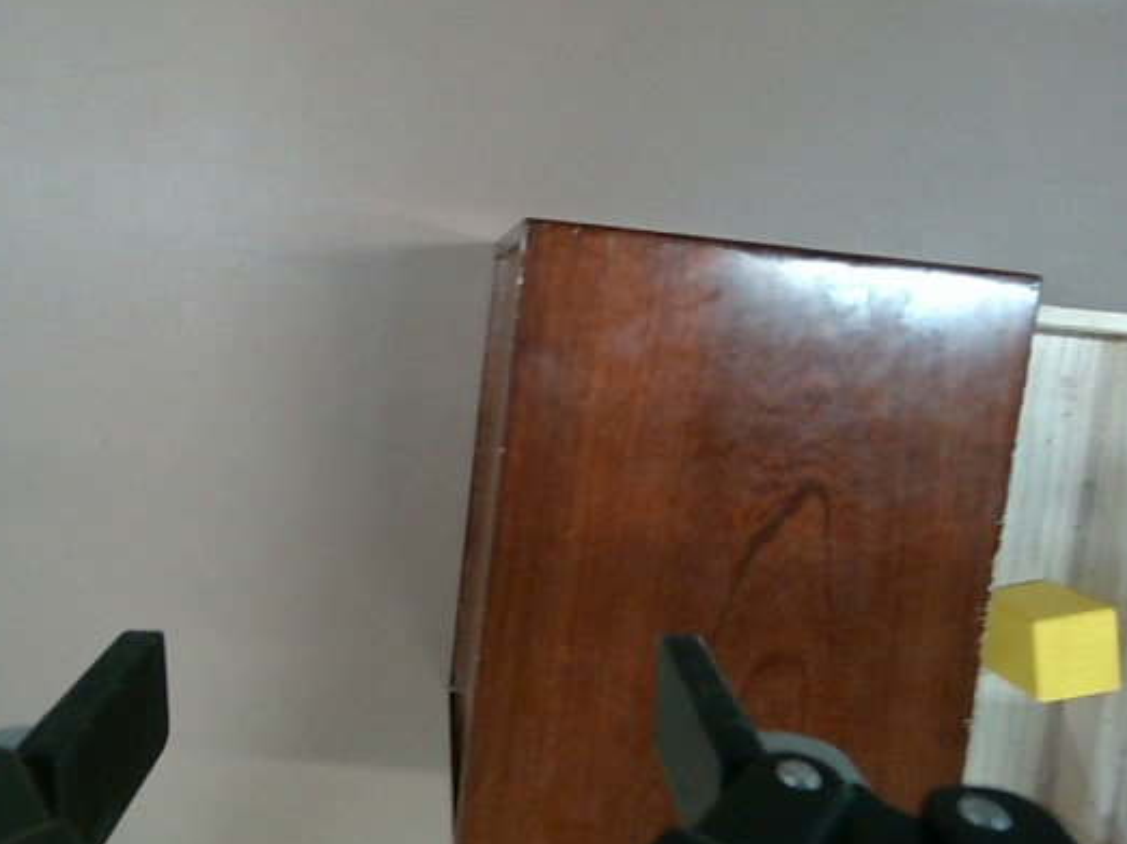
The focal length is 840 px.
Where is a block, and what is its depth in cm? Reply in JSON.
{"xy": [1054, 638], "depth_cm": 46.5}
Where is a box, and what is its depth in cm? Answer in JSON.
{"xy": [750, 528], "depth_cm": 41.3}
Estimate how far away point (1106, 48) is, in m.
0.609
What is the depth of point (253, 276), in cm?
60.6
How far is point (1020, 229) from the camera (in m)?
0.619
